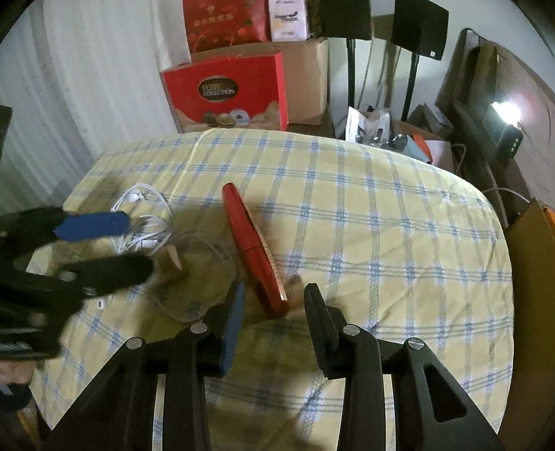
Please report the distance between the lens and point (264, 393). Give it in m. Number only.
0.099

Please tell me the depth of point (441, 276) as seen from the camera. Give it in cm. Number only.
13.1

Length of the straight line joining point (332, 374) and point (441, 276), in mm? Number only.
128

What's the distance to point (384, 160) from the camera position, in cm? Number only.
21.2

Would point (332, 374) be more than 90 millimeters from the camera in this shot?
No

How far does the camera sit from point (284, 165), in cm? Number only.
21.4

